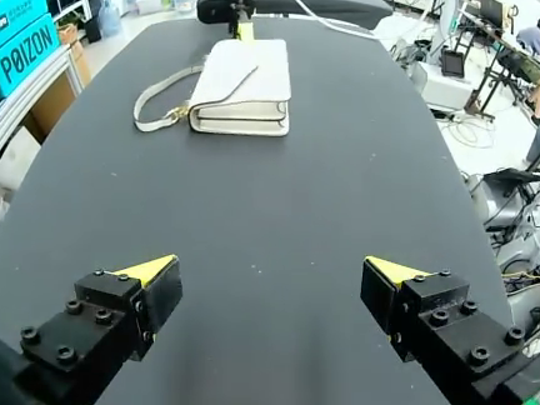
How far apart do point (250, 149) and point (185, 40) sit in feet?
1.39

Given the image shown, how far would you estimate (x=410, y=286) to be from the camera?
0.07 metres

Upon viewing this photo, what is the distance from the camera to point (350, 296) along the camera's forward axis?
0.24 metres

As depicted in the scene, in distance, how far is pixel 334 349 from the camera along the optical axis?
0.21 metres

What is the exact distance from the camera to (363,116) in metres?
0.39

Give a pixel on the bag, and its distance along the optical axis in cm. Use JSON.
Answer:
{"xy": [240, 84], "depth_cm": 32.4}

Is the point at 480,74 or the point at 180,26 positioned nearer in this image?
the point at 180,26

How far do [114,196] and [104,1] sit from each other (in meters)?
3.93

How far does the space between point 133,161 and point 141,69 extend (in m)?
0.28

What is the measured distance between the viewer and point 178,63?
469 millimetres

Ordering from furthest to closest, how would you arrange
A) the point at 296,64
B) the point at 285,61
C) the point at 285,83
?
the point at 296,64, the point at 285,61, the point at 285,83

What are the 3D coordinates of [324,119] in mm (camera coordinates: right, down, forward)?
(82, -124, 377)

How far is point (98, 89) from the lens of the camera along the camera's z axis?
42.1 cm

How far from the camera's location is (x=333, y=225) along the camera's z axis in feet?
0.92

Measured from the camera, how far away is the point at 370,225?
0.922 feet

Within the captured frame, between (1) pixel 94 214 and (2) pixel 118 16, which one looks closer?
(1) pixel 94 214

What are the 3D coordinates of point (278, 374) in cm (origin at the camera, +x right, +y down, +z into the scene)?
(0.7, 15.2, 19.7)

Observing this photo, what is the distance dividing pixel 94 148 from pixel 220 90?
21.4 cm
